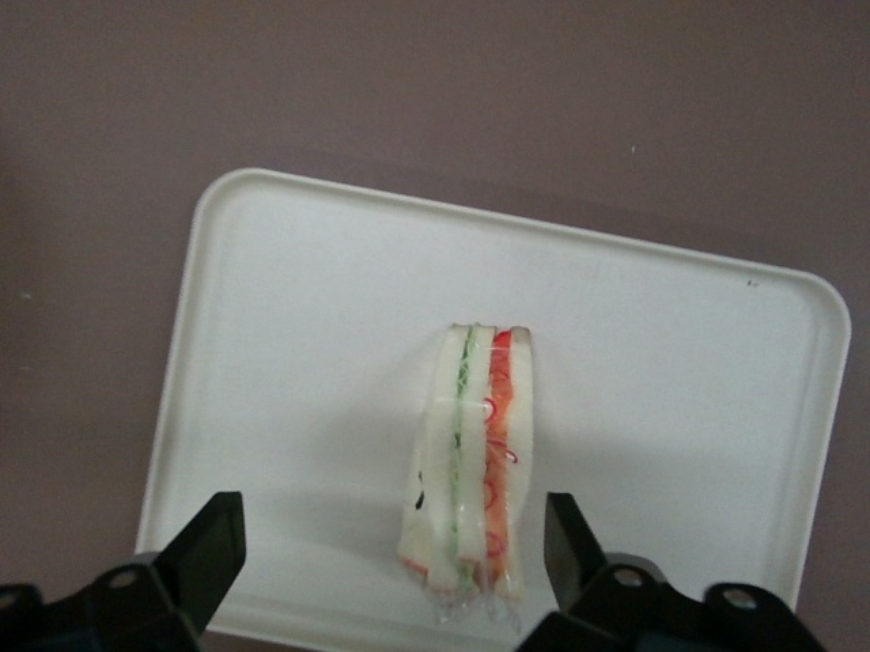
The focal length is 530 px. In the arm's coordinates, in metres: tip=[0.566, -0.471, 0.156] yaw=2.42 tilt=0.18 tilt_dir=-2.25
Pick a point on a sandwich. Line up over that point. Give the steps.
Sandwich: pixel (469, 462)
Spot straight below the gripper: (416, 435)
Error right in the picture: about 0.026 m
Error up in the picture: about -0.008 m
Picture right, in the arm's axes = (cos(yaw), sin(yaw)) = (cos(2.42), sin(2.42)) = (-0.751, 0.661)
Picture up, in the arm's axes = (-sin(yaw), cos(yaw)) = (-0.661, -0.751)
Move = error right * picture right + error up * picture up = 0.026 * (-0.751, 0.661) + (-0.008) * (-0.661, -0.751) = (-0.014, 0.023) m
New position = tip + move = (0.566, -0.471) + (-0.014, 0.023) = (0.552, -0.448) m
Distance to move = sqrt((-0.014)^2 + 0.023^2) = 0.027 m
Lined up already (within 0.02 m)? 0.027 >= 0.02, so no
